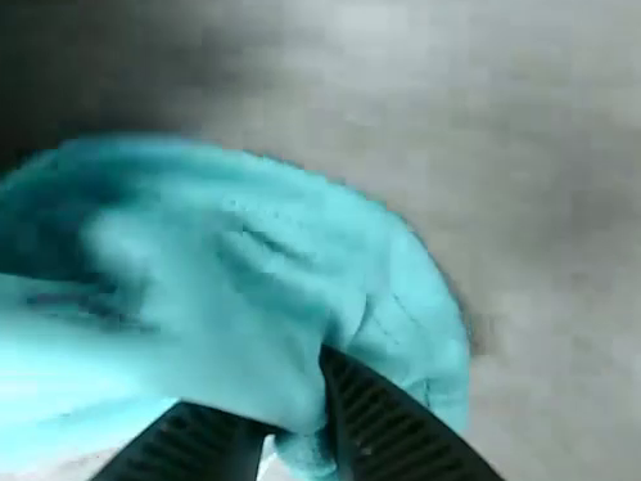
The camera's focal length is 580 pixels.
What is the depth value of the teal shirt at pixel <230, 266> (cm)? About 11.8 centimetres
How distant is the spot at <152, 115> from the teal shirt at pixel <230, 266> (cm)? About 3.3 centimetres
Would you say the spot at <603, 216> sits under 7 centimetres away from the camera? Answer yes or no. No
